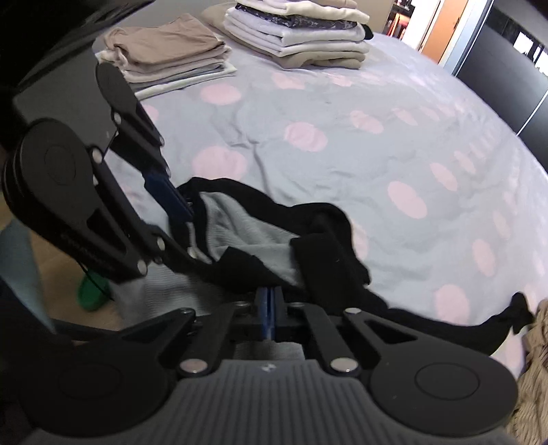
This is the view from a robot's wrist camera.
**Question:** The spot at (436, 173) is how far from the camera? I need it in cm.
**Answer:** 40.5

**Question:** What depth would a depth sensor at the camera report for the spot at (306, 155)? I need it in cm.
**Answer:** 35.3

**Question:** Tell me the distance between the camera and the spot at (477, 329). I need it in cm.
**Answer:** 24.4

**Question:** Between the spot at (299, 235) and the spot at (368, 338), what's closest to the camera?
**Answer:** spot at (368, 338)

